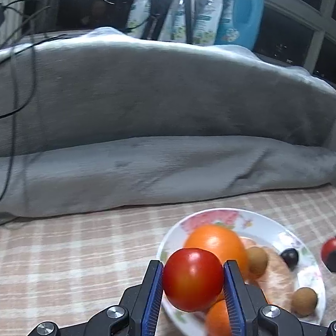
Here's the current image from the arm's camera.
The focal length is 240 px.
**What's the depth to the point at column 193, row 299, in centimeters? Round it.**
Approximately 10 cm.

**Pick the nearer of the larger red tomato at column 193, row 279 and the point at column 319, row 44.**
The larger red tomato at column 193, row 279.

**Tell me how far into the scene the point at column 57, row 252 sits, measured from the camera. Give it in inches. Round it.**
Approximately 9 in.

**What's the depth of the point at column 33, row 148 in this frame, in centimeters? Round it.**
Approximately 27 cm.

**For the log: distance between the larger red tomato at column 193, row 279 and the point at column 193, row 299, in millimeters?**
Approximately 10 mm.

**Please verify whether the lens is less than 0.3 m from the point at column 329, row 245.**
Yep.

